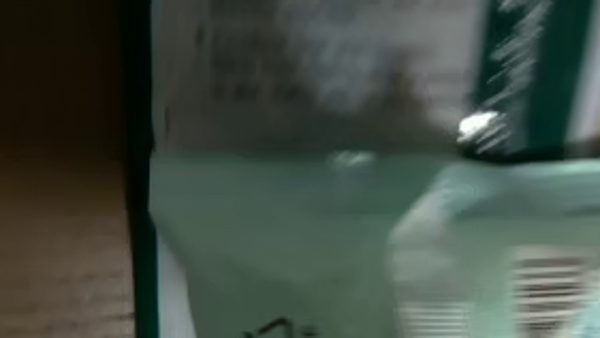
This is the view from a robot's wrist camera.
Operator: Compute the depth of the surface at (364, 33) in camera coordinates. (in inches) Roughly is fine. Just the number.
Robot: 4
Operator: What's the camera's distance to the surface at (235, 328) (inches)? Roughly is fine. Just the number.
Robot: 4
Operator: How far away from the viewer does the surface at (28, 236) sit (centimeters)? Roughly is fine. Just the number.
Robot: 12
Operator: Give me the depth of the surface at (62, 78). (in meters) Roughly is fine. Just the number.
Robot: 0.11
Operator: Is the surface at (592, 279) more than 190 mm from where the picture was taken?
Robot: no
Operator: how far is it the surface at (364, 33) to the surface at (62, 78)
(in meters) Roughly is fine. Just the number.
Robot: 0.05
